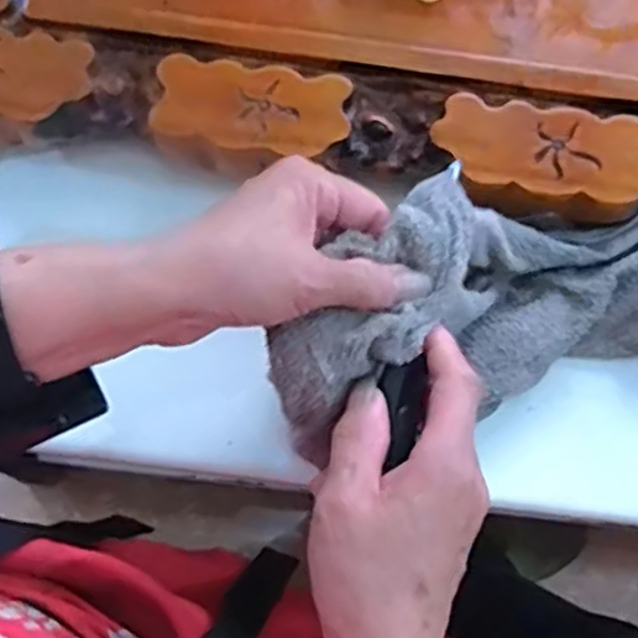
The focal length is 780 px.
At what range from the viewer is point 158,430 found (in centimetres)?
43.3

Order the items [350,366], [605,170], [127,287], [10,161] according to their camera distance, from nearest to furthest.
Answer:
[127,287] → [350,366] → [605,170] → [10,161]

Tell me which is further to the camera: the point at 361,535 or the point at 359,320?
the point at 359,320

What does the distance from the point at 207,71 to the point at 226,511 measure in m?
0.527

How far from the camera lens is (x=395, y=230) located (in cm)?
34.2

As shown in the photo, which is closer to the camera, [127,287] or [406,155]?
[127,287]

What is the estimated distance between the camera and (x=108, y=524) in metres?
0.537

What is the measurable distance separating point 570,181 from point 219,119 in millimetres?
194

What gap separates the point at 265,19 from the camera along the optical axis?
0.450 m

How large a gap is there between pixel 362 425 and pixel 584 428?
0.171 meters

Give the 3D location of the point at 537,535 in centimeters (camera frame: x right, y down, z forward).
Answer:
(22.3, 22.1, 78.9)

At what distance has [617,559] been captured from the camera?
33.43 inches

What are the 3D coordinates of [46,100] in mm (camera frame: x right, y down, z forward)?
(-148, -118, 426)

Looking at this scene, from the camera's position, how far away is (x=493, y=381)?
1.364 feet

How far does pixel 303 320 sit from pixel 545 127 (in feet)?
0.626

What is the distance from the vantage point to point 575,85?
44.3 centimetres

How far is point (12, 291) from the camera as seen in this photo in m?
0.288

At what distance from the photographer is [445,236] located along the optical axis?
1.159 feet

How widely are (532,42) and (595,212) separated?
0.107 metres

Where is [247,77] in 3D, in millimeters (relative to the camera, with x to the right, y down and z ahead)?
(-39, -135, 436)

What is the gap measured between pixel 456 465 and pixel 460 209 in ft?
0.408

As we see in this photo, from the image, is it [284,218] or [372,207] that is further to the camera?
[372,207]

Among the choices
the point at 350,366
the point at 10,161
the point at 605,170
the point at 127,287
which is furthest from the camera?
the point at 10,161
